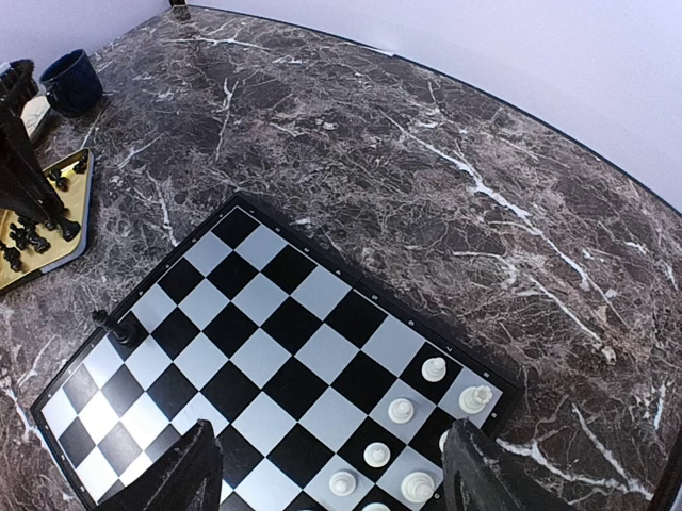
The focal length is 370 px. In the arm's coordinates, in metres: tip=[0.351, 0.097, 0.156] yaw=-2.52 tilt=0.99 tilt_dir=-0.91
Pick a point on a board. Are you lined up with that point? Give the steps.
Board: pixel (271, 343)
Going straight down, the gripper lands at: (346, 449)
Gap right in the picture ≈ -0.051 m
Gap up in the picture ≈ 0.071 m
Picture right, in the arm's axes = (cos(yaw), sin(yaw)) = (cos(-2.52), sin(-2.52)) = (-0.813, -0.582)
Picture up, in the arm's axes = (-sin(yaw), cos(yaw)) = (0.582, -0.813)
Move = gap right · picture right + gap up · picture up = -0.051 · (-0.813, -0.582) + 0.071 · (0.582, -0.813) = (0.083, -0.028) m
Target = tip + move = (0.351, 0.097) + (0.083, -0.028) = (0.434, 0.069) m
Length of the move = √(0.083² + (-0.028)²) = 0.088 m
Lined up (within 0.02 m)? 0.088 ≥ 0.02, so no
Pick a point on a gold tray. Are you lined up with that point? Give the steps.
Gold tray: pixel (62, 252)
Going straight down, the gripper lands at: (346, 449)
Gap right in the picture ≈ -0.304 m
Gap up in the picture ≈ 0.167 m
Picture right, in the arm's axes = (cos(yaw), sin(yaw)) = (cos(-2.52), sin(-2.52)) = (-0.813, -0.582)
Picture up, in the arm's axes = (-sin(yaw), cos(yaw)) = (0.582, -0.813)
Move = gap right · picture right + gap up · picture up = -0.304 · (-0.813, -0.582) + 0.167 · (0.582, -0.813) = (0.344, 0.041) m
Target = tip + move = (0.351, 0.097) + (0.344, 0.041) = (0.695, 0.138) m
Length of the move = √(0.344² + 0.041²) = 0.346 m
Lined up (within 0.02 m)? 0.346 ≥ 0.02, so no
